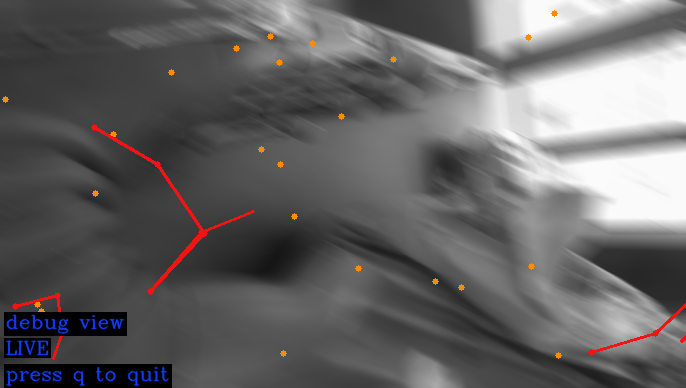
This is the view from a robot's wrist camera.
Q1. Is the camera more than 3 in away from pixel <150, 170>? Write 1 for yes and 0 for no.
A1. 1

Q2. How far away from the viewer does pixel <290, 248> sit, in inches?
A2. 9.7 in.

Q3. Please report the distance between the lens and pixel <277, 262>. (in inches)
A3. 9.3 in.

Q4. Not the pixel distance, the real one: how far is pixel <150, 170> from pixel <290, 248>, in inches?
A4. 4.1 in.

